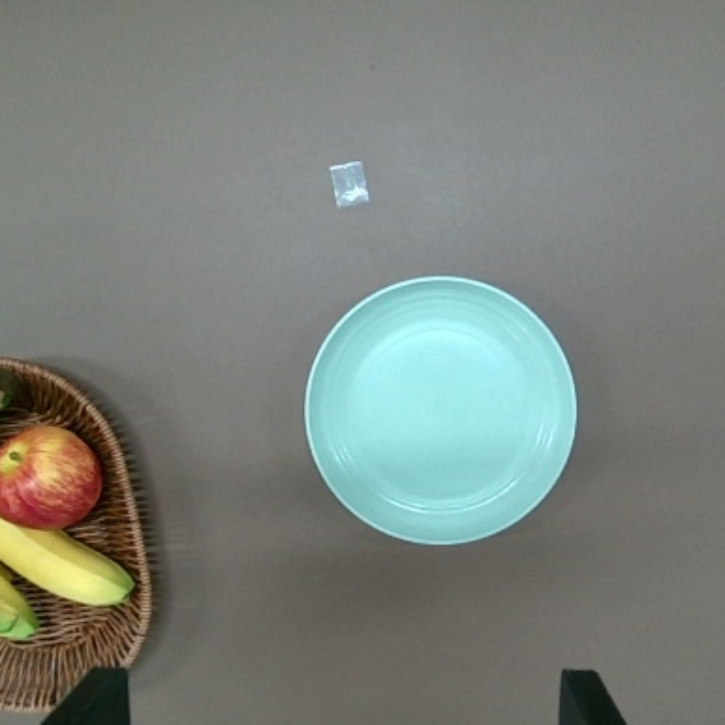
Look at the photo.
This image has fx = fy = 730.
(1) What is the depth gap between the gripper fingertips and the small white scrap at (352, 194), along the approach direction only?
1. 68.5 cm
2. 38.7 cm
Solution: 2
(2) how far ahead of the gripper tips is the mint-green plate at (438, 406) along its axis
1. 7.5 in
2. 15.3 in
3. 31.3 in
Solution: 2
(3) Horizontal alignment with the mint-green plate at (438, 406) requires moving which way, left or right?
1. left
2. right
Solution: 2
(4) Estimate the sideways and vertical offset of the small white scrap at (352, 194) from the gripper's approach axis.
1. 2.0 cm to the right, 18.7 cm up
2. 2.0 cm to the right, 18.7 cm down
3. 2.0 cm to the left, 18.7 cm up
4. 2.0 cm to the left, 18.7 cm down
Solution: 3
